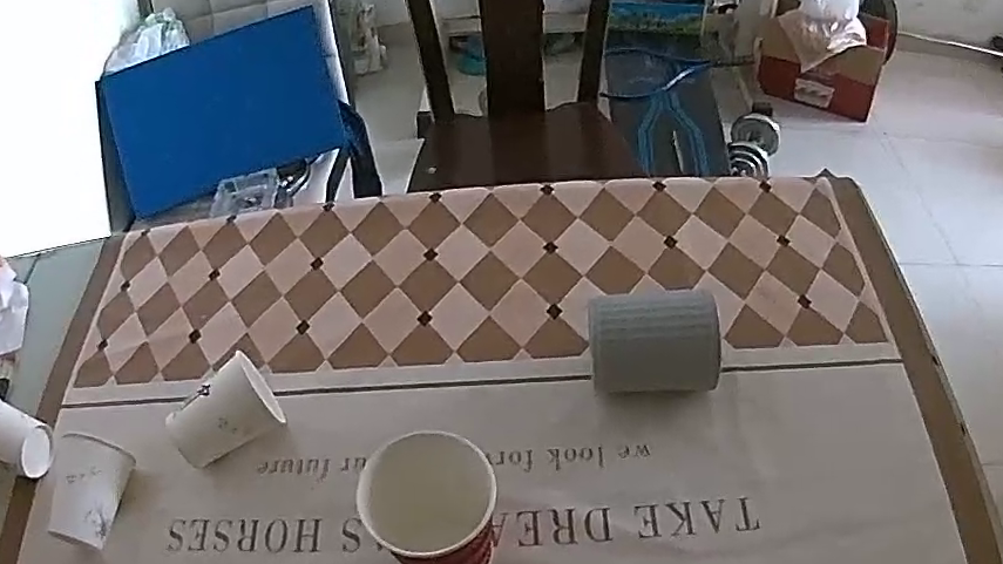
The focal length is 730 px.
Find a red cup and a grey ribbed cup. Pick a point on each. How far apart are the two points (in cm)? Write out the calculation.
Red cup: pixel (426, 489), depth ≈ 47.5 cm
Grey ribbed cup: pixel (648, 340), depth ≈ 56.7 cm
Difference across the image ≈ 18.9 cm
Depth difference = 56.7 - 47.5 = 9.2 cm
Total distance = √(difference across the image² + depth difference²) = √(18.9² + 9.2²) = 21.0 cm
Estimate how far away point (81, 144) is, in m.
1.025
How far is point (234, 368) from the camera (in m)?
0.555
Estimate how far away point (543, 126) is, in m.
1.410
